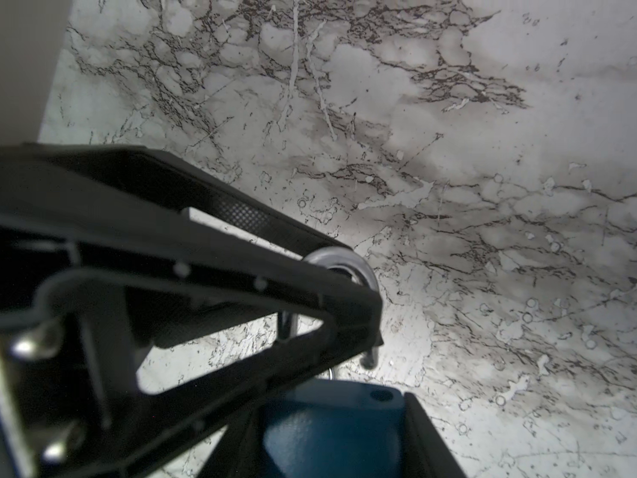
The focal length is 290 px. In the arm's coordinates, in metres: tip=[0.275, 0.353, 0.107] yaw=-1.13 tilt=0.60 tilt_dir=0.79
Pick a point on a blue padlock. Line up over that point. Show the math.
Blue padlock: at (331, 444)
Spot straight below the gripper: (332, 410)
Gap right in the image ≈ 0.003 m
Gap up in the image ≈ -0.004 m
Image right, in the arm's axes = (cos(yaw), sin(yaw)) = (cos(-1.13), sin(-1.13)) = (0.427, -0.904)
Image up, in the arm's axes = (-sin(yaw), cos(yaw)) = (0.904, 0.427)
Move = gap right · image right + gap up · image up = 0.003 · (0.427, -0.904) + (-0.004) · (0.904, 0.427) = (-0.002, -0.004) m
New position = tip + move = (0.275, 0.353) + (-0.002, -0.004) = (0.273, 0.349) m
Distance to move = √((-0.002)² + (-0.004)²) = 0.004 m
Lined up to begin with (within 0.02 m)? 0.004 < 0.02, so yes
